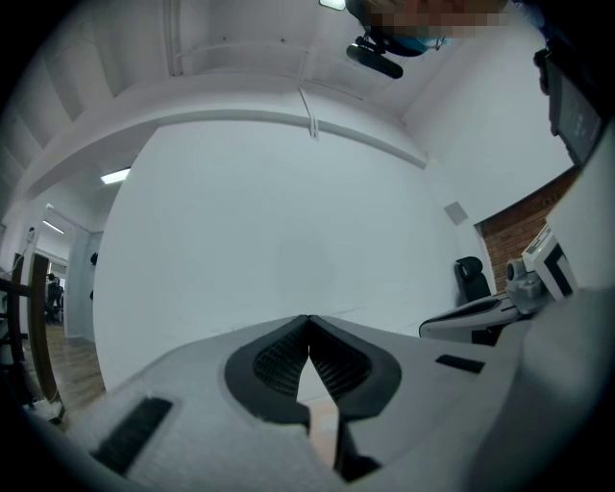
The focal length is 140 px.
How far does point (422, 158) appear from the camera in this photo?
1162mm

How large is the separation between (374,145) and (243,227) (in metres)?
1.170

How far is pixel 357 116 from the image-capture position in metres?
1.016

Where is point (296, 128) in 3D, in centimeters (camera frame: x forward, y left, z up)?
(78.5, 7.7, 75.7)

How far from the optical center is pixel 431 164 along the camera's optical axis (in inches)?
46.34

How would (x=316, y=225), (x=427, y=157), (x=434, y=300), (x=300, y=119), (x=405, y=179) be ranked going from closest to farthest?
(x=316, y=225) < (x=434, y=300) < (x=300, y=119) < (x=405, y=179) < (x=427, y=157)

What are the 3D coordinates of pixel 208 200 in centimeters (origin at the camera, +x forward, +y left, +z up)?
(47.8, 38.4, 17.3)

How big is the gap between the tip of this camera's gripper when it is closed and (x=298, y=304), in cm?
37.4

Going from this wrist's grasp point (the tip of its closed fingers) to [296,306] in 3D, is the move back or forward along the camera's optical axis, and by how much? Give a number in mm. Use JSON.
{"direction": "forward", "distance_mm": 340}

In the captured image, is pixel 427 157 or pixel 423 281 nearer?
pixel 423 281

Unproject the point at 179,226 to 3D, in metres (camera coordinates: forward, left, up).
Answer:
(0.416, 0.462, 0.068)

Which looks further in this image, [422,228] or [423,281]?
[422,228]

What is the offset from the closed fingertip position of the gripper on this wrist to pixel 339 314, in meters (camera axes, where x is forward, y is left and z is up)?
(0.367, -0.103, -0.192)

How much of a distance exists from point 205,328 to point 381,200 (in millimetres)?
980

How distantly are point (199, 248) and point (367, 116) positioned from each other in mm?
1736

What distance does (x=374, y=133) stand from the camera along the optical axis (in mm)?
970

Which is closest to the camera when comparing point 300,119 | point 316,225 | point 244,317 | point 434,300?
point 244,317

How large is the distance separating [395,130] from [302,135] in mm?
1252

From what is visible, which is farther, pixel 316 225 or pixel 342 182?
pixel 342 182

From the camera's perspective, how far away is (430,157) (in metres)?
1.204

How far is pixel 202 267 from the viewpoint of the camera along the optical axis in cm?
40.3

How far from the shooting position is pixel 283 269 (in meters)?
0.478

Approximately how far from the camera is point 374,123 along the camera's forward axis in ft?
3.519

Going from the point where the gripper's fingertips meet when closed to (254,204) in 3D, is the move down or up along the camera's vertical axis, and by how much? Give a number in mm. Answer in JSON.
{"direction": "up", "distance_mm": 212}

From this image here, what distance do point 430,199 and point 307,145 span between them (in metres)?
1.125

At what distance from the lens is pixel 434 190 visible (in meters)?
1.120

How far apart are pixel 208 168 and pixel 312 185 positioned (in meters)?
0.482
